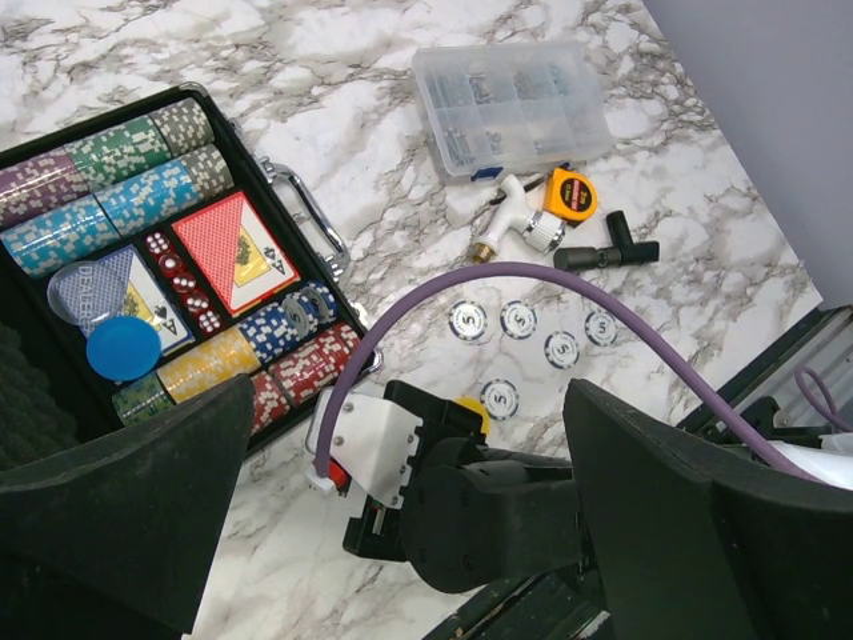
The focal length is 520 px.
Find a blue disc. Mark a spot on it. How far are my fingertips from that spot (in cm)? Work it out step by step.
Where the fingertips would meet: at (407, 392), depth: about 14.9 cm
Blue disc: at (124, 348), depth: about 39.1 cm
Forward = object depth - fingertip depth = 39.1 - 14.9 = 24.2 cm
Right of the fingertips: about -22.5 cm
Down from the fingertips: about -0.2 cm
Distance = sqrt(forward^2 + right^2 + down^2) = sqrt(24.2^2 + (-22.5)^2 + (-0.2)^2) = 33.0 cm
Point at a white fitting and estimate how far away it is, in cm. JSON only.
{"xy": [507, 220], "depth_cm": 53.4}
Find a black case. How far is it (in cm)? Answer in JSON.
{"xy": [251, 171], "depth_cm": 45.0}
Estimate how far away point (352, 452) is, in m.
0.301
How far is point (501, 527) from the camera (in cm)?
22.3
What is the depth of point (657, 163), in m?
0.645
